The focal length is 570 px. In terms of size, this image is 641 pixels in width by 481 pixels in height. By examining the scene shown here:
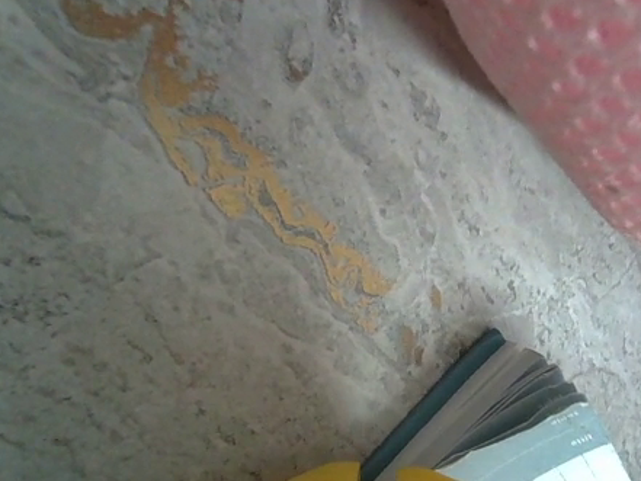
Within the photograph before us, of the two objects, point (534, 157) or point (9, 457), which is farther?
point (534, 157)

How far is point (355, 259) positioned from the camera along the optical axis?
9.0 centimetres

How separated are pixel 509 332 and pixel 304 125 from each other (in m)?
0.060

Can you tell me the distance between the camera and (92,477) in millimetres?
75

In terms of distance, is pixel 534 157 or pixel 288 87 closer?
pixel 288 87

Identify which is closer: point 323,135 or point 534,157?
point 323,135

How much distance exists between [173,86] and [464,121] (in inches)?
1.90

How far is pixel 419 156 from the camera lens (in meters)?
0.093

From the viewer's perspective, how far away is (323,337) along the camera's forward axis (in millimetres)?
89

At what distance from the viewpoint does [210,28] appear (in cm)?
7.4

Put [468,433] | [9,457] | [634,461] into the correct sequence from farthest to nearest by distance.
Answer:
1. [634,461]
2. [468,433]
3. [9,457]

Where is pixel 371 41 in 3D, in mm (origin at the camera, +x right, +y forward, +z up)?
(8, 85, 29)

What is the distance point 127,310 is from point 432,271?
0.050 meters

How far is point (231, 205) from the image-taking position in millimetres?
79

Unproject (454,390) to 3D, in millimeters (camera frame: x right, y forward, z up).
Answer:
(25, 102, -28)

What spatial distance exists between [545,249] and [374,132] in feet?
0.156

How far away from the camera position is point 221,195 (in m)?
0.078

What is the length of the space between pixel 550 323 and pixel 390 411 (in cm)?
4.3

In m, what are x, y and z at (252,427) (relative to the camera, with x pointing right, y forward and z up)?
(-0.010, 0.086, -0.029)

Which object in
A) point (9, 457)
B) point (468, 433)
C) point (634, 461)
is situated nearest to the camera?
point (9, 457)

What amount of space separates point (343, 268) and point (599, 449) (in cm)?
6.2

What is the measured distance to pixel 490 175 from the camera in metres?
0.101

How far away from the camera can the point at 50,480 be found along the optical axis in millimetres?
73
